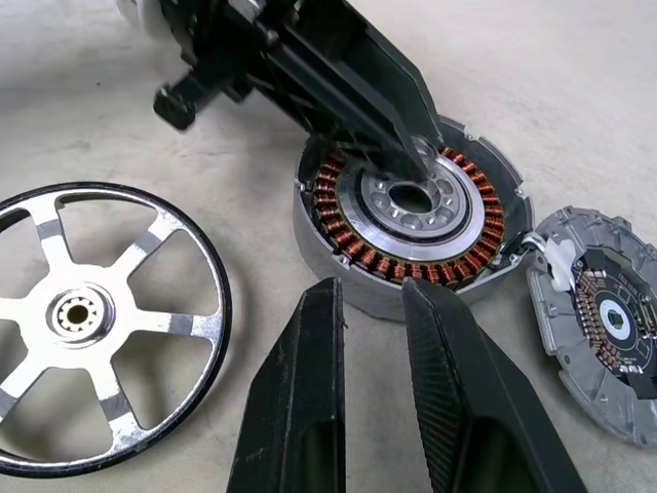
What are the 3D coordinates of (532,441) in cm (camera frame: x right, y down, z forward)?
(2.5, 2.3, 4.8)

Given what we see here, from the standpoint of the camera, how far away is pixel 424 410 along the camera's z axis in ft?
0.20

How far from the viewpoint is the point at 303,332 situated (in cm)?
6.5

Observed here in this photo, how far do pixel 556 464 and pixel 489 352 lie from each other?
0.053ft

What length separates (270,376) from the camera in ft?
0.20

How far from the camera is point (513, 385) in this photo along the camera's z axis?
55mm

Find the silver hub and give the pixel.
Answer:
(413, 198)

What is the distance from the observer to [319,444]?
0.05 metres

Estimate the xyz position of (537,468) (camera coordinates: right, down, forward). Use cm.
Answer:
(2.1, 2.1, 3.9)

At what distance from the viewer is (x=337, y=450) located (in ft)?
0.17

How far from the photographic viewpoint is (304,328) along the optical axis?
0.217ft

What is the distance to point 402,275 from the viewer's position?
89 millimetres
